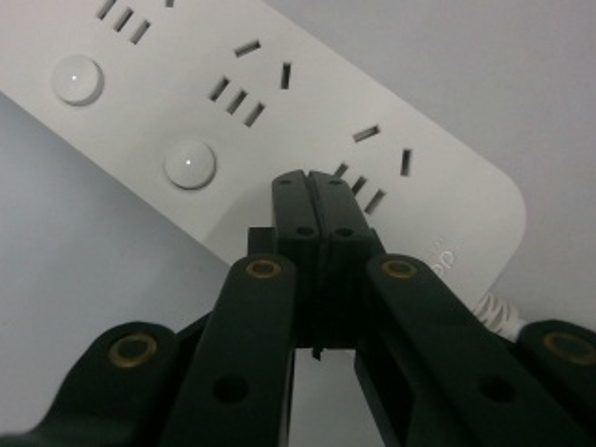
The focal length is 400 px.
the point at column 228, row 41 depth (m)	0.116
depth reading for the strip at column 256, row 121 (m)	0.115
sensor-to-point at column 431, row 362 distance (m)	0.055
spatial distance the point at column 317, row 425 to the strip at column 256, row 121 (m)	0.104
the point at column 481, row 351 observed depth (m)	0.058
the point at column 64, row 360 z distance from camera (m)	0.141
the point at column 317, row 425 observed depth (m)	0.140
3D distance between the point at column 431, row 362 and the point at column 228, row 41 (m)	0.101
